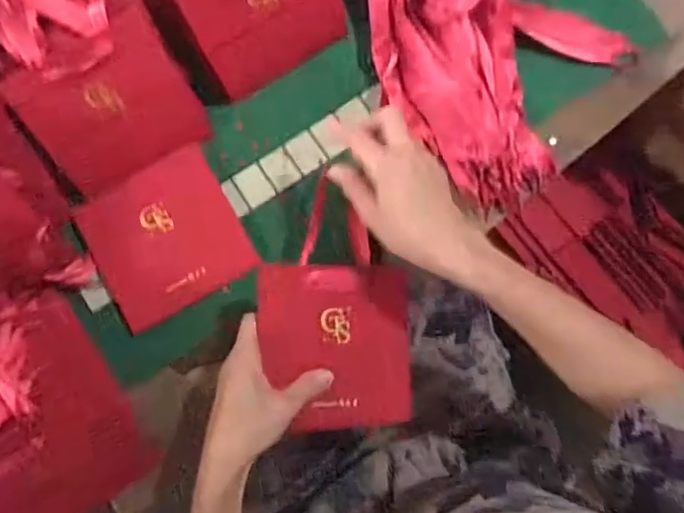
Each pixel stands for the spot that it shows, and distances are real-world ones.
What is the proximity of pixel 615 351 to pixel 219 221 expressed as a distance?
0.360m

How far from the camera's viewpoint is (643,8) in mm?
647

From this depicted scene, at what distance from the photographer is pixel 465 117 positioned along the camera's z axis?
0.570 metres

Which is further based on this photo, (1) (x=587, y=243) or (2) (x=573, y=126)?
(1) (x=587, y=243)

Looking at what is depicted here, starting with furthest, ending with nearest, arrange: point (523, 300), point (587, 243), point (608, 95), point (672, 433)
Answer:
point (587, 243)
point (608, 95)
point (523, 300)
point (672, 433)

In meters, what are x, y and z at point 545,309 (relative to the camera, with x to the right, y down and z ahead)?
(0.158, 0.042, 0.464)

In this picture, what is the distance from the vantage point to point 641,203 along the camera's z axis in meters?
0.816

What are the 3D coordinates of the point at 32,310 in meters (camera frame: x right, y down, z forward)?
(-0.293, 0.051, 0.541)

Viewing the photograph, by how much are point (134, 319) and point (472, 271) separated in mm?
320

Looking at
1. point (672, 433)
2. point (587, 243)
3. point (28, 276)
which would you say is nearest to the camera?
point (672, 433)

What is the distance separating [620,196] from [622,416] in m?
0.447

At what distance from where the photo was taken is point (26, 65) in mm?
483

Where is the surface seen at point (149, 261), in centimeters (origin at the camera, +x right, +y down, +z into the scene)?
(-18.7, 0.5, 55.8)

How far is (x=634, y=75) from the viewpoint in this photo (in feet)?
2.235

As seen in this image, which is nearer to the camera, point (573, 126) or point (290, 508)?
point (290, 508)

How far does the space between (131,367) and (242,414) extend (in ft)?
0.538

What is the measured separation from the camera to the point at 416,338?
2.104ft

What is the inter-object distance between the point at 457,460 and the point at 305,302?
0.251 m

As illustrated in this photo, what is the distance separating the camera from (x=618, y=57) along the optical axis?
1.944 feet

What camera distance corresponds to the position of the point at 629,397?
1.474ft

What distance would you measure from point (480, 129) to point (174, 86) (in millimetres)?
293

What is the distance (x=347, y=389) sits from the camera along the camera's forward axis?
1.650ft

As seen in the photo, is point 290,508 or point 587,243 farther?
point 587,243
